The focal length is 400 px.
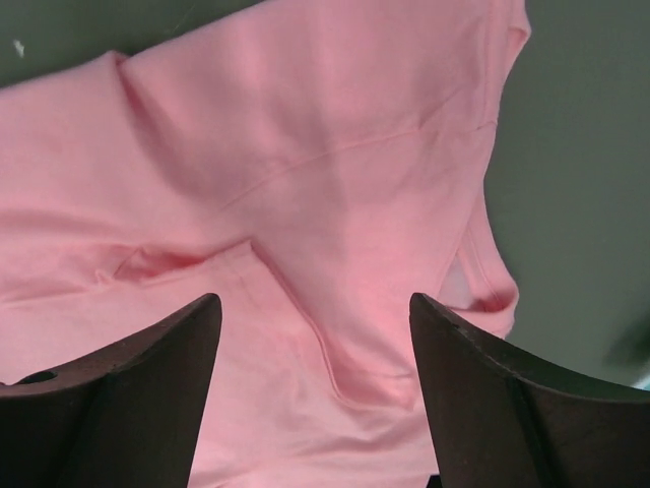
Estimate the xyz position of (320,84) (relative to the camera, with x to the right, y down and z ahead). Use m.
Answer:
(-0.002, -0.076, 0.186)

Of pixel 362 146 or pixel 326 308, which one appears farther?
pixel 326 308

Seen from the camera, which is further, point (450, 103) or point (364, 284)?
point (364, 284)

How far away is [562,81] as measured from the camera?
0.630ft

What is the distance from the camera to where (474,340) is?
98mm

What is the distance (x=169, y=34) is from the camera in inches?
6.86

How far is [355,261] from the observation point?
0.224 m

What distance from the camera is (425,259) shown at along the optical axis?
0.225 meters

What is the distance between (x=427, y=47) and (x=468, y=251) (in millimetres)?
110

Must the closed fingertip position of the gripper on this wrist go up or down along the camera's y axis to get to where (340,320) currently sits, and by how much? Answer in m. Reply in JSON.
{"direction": "down", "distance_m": 0.024}

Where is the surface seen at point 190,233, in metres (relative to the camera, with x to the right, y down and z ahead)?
(-0.072, -0.007, 0.212)

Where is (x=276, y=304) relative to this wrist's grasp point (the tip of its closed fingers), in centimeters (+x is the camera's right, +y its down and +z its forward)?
(-2.4, 1.3, 8.3)

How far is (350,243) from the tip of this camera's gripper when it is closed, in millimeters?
76

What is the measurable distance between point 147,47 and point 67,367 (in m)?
0.151

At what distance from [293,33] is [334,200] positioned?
0.081 meters

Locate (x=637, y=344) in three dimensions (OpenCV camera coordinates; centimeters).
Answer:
(20.8, 6.4, 26.2)

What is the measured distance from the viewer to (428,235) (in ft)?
0.720

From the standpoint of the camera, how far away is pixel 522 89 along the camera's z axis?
19.3cm

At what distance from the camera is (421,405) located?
0.270 metres

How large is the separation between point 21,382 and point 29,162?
0.534ft

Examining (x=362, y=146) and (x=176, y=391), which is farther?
(x=362, y=146)

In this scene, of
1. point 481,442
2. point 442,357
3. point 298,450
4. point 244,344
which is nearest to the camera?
point 481,442

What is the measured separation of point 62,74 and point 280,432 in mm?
244

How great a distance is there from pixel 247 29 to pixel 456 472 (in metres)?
0.183

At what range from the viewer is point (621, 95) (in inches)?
7.71

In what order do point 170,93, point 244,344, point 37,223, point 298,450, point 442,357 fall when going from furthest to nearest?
1. point 298,450
2. point 244,344
3. point 37,223
4. point 170,93
5. point 442,357

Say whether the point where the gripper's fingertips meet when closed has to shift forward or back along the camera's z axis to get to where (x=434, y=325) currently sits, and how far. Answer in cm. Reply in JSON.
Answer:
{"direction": "back", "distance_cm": 2.9}
